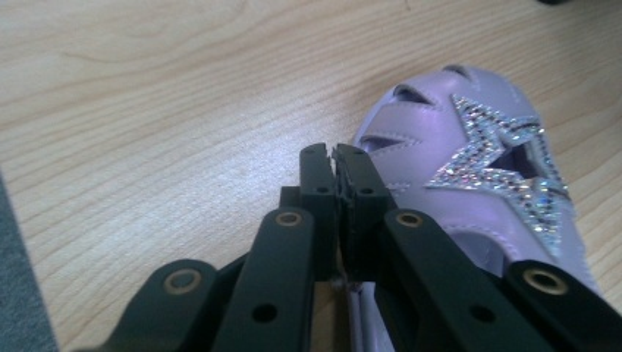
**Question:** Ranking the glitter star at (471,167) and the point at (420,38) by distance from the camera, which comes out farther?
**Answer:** The point at (420,38).

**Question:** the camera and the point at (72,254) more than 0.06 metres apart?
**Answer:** Yes.

